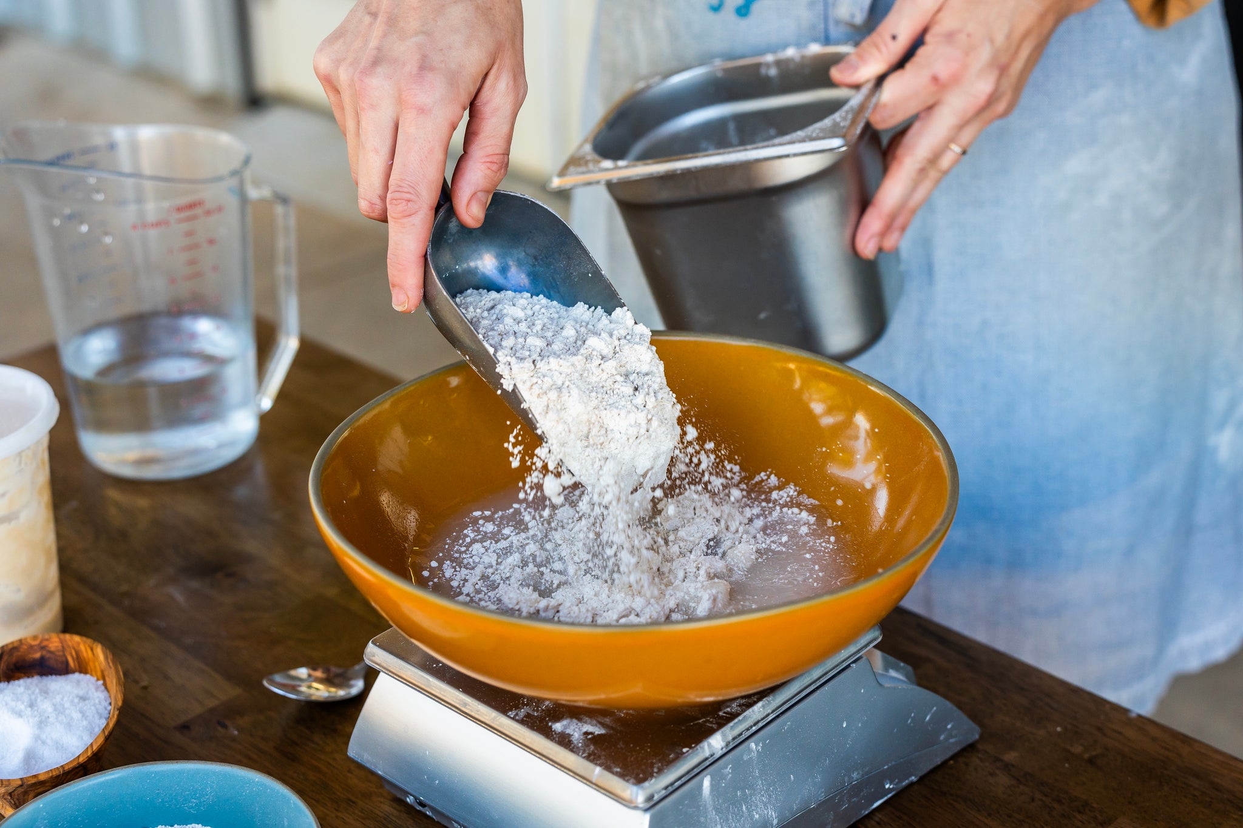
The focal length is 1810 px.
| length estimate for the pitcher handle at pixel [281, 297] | 0.140 m |
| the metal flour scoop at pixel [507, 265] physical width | 0.083 m |
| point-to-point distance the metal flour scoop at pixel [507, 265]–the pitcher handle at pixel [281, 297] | 0.280 m |
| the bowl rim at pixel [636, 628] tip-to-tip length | 0.272 m |
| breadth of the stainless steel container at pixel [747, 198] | 0.169 m |
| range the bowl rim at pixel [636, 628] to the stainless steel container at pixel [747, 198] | 0.335 m |
